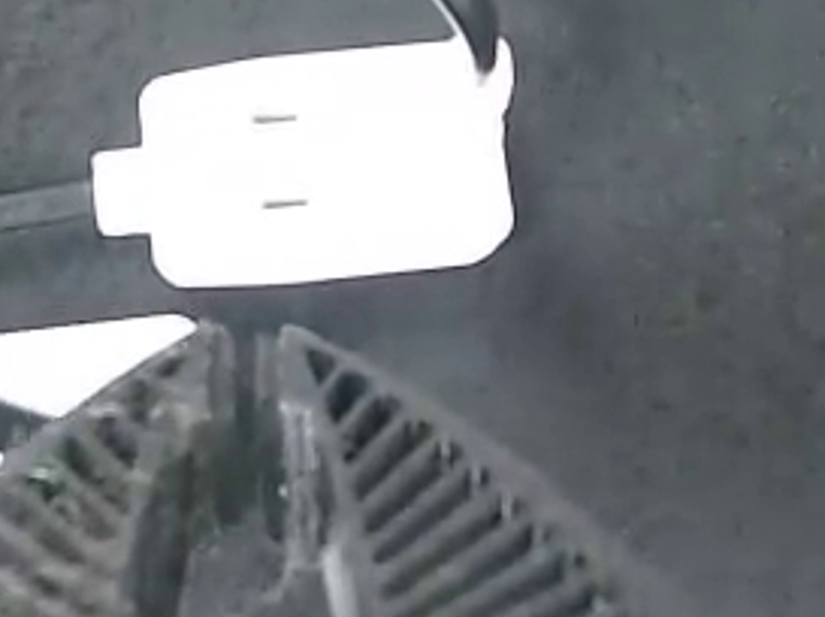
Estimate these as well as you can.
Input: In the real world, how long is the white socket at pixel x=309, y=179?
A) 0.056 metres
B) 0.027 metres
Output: A) 0.056 metres
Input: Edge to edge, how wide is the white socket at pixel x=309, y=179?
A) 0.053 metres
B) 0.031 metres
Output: B) 0.031 metres
